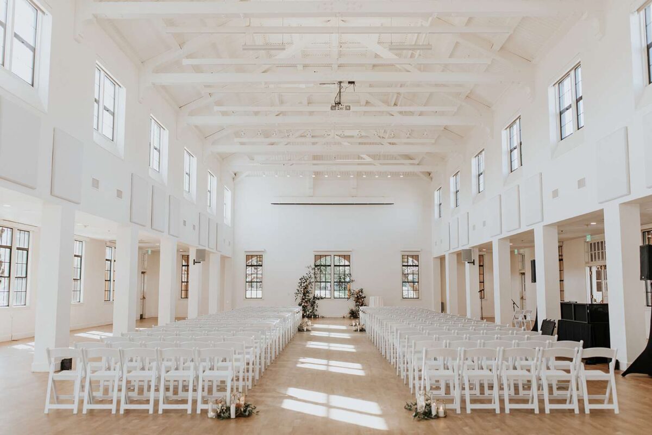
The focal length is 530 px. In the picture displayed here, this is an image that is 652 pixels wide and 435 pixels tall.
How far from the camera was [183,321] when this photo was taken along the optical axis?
41.1ft

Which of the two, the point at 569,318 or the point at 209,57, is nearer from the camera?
the point at 569,318

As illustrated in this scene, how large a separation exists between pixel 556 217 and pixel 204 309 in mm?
17677

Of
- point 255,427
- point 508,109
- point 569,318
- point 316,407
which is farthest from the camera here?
point 508,109

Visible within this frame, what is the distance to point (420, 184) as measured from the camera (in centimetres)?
2708

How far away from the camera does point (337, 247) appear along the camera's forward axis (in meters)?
26.7

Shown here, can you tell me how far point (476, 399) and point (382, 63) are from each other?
845cm

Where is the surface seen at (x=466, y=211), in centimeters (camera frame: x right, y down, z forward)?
(526, -21, 1964)

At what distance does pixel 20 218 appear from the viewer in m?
14.3

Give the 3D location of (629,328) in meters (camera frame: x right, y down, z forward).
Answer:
(5.38, 1.97, 9.31)

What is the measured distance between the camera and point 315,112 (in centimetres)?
2361

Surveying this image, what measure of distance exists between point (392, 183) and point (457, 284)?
21.3ft

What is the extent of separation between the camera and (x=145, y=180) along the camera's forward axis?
1377cm

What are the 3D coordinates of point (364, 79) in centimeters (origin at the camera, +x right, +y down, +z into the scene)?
(95, -338, 1286)

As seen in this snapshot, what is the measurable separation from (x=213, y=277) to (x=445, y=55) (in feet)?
43.4

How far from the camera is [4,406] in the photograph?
6871mm

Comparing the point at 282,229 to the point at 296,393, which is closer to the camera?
the point at 296,393

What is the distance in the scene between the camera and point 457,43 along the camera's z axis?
14.1 metres

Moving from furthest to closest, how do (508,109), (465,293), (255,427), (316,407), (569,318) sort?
(465,293) > (508,109) > (569,318) > (316,407) > (255,427)

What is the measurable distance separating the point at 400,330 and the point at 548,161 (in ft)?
20.1

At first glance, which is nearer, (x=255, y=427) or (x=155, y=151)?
(x=255, y=427)

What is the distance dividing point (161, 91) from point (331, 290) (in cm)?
1433

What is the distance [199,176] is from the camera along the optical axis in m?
19.6
